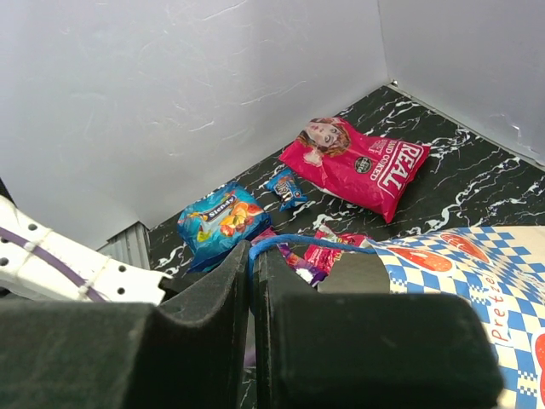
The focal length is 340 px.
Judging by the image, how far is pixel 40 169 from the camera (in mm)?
670

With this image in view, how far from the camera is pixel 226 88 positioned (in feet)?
2.353

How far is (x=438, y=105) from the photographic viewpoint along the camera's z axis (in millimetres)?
724

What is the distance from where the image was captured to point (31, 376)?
0.030 metres

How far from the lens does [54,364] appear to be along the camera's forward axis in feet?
0.099

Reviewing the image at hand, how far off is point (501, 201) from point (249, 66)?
540 millimetres

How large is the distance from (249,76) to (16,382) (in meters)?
0.753

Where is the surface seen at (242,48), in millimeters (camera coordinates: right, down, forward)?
(-63, -324, 678)

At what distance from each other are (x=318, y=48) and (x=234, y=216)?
42.0cm

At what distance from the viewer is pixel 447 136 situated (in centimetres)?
66.8

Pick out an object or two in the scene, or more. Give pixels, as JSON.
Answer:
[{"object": "blue cord handle", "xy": [318, 239]}]

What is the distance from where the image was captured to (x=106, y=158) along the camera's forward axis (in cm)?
70.9

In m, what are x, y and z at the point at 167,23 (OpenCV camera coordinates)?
(-0.192, -0.334, 0.602)

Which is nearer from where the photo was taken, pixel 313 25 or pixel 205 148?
pixel 313 25

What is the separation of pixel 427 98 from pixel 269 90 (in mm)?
356

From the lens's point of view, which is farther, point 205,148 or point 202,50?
point 205,148

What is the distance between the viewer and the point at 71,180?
2.322 ft

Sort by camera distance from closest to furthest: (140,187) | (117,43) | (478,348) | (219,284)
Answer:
(478,348) < (219,284) < (117,43) < (140,187)
